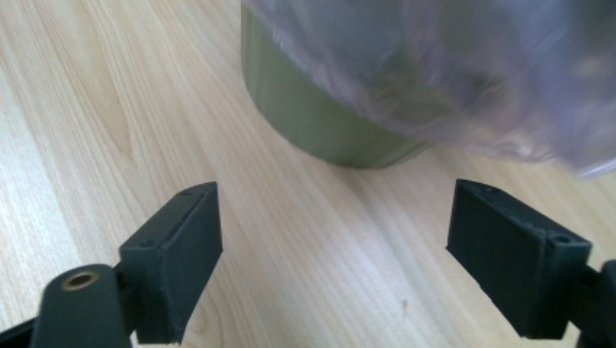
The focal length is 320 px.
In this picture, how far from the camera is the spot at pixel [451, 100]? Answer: Around 12.7 centimeters.
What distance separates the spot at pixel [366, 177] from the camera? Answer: Around 21.4 centimeters.
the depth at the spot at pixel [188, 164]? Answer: Around 18.5 centimeters.
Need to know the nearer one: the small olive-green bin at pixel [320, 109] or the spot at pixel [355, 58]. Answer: The spot at pixel [355, 58].
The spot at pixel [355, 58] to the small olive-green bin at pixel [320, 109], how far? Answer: Around 4.1 centimeters.
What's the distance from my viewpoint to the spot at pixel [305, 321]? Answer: Around 17.1 centimeters.
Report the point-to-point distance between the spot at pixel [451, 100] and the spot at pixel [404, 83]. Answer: Around 2.1 centimeters.
